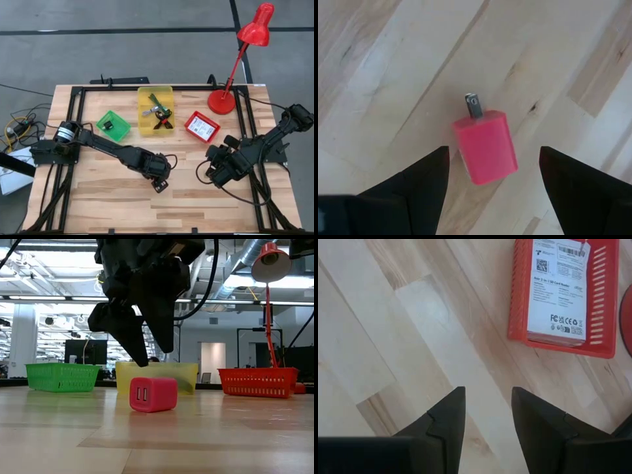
[request] How far into the scene is the spot at (387, 415), counting from the camera in centimetres?
[reply] 19.9 centimetres
[request] Let me know the depth of the spot at (597, 262). (Unit: centimetres)
[reply] 25.4 centimetres
[request] Is the red bin at (610, 297) or is the spot at (332, 295) the farther one from the camera?
[reply] The red bin at (610, 297)
[request] Tell me the distance between the camera and the white card packet at (559, 292). (Unit: centimetres)
[reply] 23.5 centimetres
[request] Which is at a greater distance from the camera, the spot at (475, 277) or the spot at (619, 375)?
[reply] The spot at (619, 375)
[request] Estimate the distance from the camera to the spot at (498, 369). (Unit: centimetres)
[reply] 24.1 centimetres
[request] If I'm looking through this camera, how far away is the spot at (547, 367) in centimetres?
[reply] 26.4 centimetres
